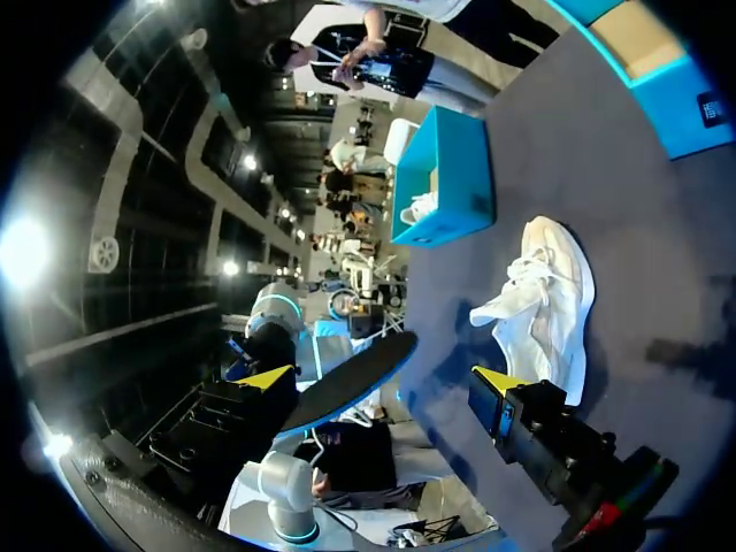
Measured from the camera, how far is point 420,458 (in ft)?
2.909

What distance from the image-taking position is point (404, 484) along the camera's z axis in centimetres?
81.2

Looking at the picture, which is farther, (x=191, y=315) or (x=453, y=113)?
(x=191, y=315)

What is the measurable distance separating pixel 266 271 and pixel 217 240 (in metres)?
1.800

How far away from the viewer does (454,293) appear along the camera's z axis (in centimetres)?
64.4

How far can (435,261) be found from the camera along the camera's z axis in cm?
78.6

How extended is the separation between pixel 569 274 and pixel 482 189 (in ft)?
1.014

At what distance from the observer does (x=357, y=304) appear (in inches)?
128.25

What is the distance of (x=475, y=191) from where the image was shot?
0.475 meters

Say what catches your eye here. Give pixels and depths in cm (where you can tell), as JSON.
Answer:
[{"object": "shoe", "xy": [541, 305], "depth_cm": 23.7}, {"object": "insole", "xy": [345, 385]}]

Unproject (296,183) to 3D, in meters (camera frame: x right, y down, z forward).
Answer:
(-2.951, -3.331, 7.269)

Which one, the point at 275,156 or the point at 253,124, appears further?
the point at 275,156

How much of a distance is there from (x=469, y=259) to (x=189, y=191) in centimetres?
653.6

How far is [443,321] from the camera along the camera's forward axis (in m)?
0.695

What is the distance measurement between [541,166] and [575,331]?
0.958ft

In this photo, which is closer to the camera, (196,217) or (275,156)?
(196,217)

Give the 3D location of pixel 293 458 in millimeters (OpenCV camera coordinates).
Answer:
(-205, 398, 414)

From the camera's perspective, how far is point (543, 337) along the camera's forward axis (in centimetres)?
22.7
